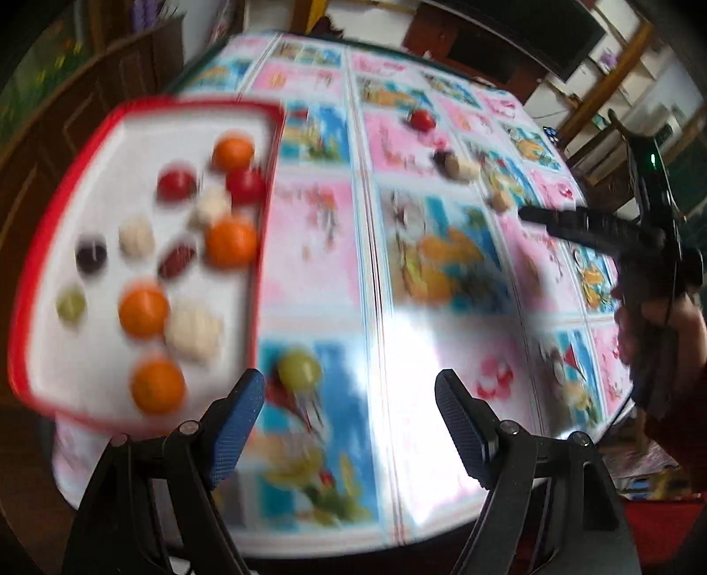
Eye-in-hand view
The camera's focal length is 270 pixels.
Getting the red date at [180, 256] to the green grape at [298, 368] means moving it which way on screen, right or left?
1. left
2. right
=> 2.
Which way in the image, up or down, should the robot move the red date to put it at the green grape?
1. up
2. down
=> 2.
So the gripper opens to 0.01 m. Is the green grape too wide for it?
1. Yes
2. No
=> 1.
